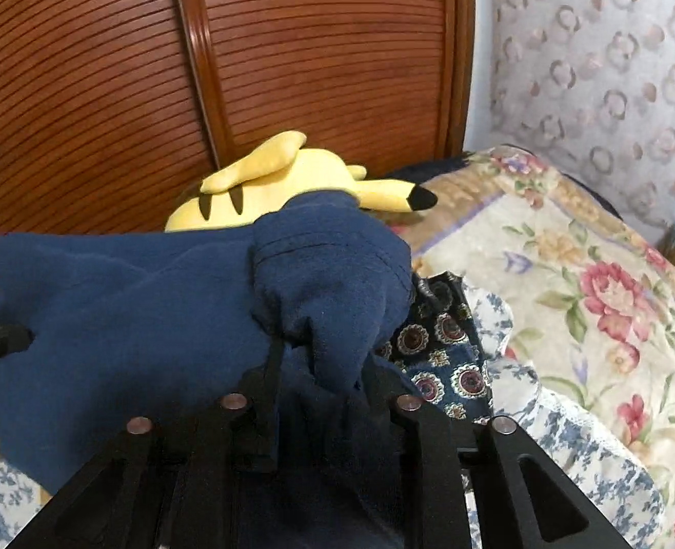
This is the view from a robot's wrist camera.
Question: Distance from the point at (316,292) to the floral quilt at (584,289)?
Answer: 0.770 meters.

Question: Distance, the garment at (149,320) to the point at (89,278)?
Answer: 0.070 meters.

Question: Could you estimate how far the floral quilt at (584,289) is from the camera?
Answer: 0.584 meters.

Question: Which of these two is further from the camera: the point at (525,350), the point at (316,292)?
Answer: The point at (525,350).

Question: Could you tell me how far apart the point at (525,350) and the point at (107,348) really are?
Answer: 0.608 meters.

